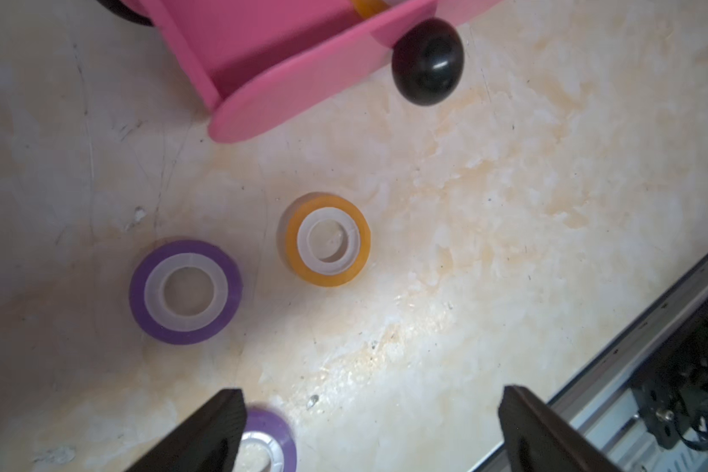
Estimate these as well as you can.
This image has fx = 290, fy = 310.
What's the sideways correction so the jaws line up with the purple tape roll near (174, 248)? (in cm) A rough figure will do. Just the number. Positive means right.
-11
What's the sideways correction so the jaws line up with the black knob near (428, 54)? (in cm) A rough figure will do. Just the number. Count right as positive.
2
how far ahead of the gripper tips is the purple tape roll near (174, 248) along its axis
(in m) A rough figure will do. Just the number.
0.08
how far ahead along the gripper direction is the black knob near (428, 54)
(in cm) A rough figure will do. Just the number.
7
